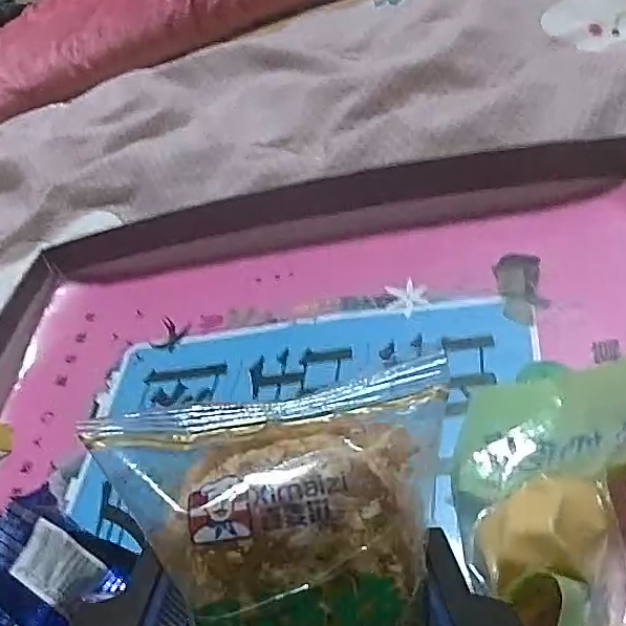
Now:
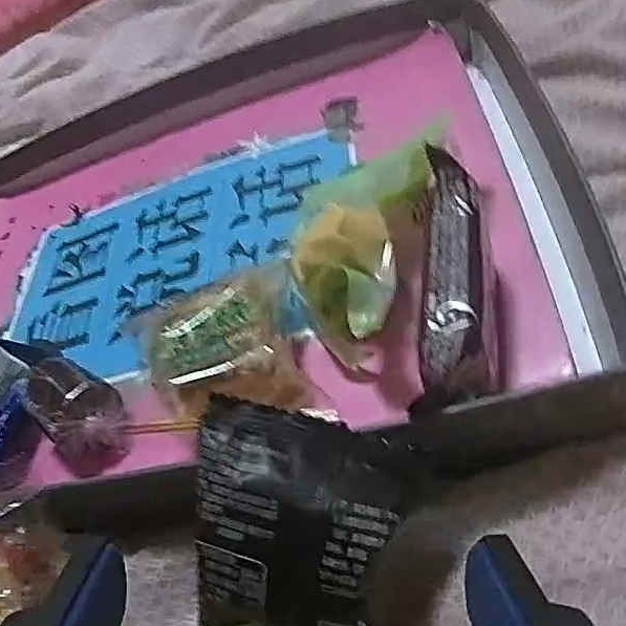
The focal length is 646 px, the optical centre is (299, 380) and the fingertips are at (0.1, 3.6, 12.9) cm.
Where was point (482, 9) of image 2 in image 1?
out of view
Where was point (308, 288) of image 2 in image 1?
[499, 582]
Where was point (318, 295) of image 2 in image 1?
[510, 594]
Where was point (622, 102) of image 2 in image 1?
out of view
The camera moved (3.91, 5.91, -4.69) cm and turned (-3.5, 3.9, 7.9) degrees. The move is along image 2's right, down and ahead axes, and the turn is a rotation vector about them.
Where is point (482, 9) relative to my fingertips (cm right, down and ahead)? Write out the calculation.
In image 1: out of view, so can't triangulate
Depth by eye ≈ 23.3 cm
Right of the camera ≈ 7.8 cm
Down from the camera ≈ -15.7 cm
From the fingertips = (right, down, depth) - fingertips = (7.8, -15.7, 23.3) - (0.1, 3.6, 12.9) = (7.7, -19.3, 10.4) cm
Would the fingertips close on that exact spot? no
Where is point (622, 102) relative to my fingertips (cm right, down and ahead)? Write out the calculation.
In image 1: out of view, so can't triangulate
Depth by eye ≈ 20.2 cm
Right of the camera ≈ 12.0 cm
Down from the camera ≈ -10.4 cm
From the fingertips = (right, down, depth) - fingertips = (12.0, -10.4, 20.2) - (0.1, 3.6, 12.9) = (11.9, -14.0, 7.3) cm
Would the fingertips close on that exact spot? no
